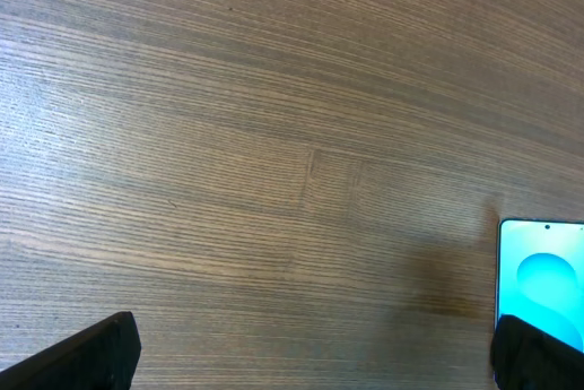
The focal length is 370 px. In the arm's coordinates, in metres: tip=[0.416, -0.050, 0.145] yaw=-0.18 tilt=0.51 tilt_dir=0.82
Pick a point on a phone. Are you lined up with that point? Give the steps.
Phone: pixel (550, 251)
Going straight down, the gripper lands at: (252, 245)
Gap right in the image ≈ 0.242 m
Gap up in the image ≈ -0.012 m
Image right, in the arm's axes = (cos(yaw), sin(yaw)) = (cos(-0.18), sin(-0.18)) = (0.984, -0.179)
Image up, in the arm's axes = (-sin(yaw), cos(yaw)) = (0.179, 0.984)
Move = gap right · image right + gap up · image up = 0.242 · (0.984, -0.179) + (-0.012) · (0.179, 0.984) = (0.236, -0.055) m
Target = tip + move = (0.416, -0.050) + (0.236, -0.055) = (0.652, -0.105) m
Distance to move = √(0.236² + (-0.055)²) = 0.242 m
Lined up (within 0.02 m)? 0.242 ≥ 0.02, so no
